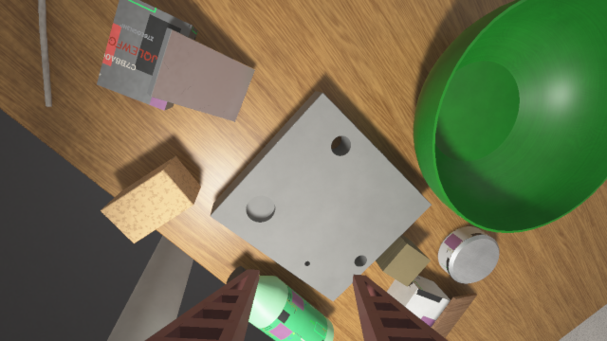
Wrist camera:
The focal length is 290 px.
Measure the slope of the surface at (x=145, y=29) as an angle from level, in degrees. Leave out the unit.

0

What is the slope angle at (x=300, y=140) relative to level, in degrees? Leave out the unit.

0

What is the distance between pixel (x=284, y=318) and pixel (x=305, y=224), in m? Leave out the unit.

0.124

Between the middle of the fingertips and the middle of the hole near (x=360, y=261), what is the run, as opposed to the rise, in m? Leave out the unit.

0.200

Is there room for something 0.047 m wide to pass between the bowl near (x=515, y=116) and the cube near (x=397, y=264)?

yes

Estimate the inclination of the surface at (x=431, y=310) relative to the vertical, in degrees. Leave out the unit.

90

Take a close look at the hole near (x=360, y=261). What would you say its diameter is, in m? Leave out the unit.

0.018

